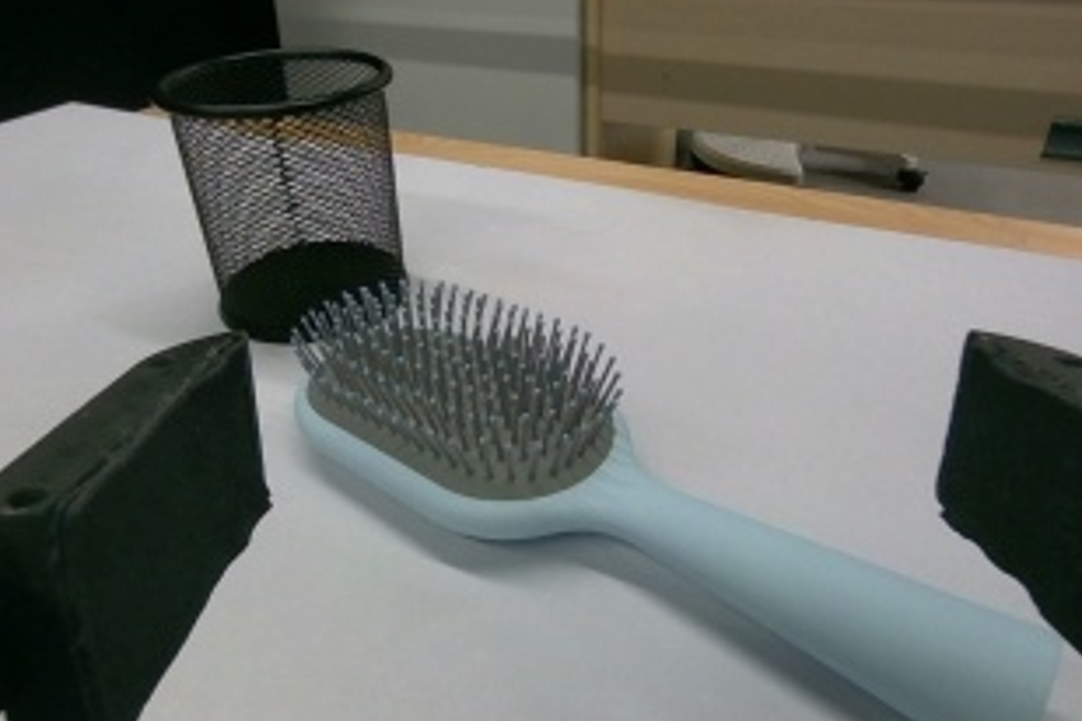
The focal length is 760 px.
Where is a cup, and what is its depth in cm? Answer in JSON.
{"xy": [278, 113], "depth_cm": 26.0}
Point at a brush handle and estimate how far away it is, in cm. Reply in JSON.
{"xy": [957, 663], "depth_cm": 15.3}
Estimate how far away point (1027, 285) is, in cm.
33.0
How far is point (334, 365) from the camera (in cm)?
24.0
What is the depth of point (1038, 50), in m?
1.164
